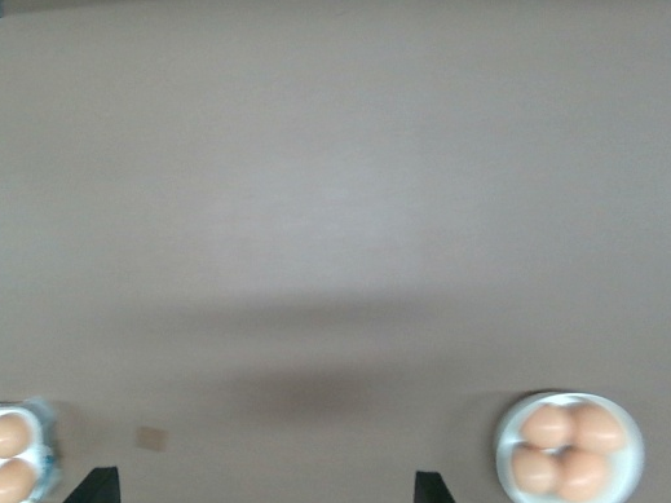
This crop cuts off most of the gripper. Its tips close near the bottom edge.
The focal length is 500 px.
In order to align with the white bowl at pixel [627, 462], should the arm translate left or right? Right
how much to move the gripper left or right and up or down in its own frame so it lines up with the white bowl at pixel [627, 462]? 30.6 centimeters right, then 12.0 centimeters down
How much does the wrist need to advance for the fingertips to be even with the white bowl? 26.9 centimeters
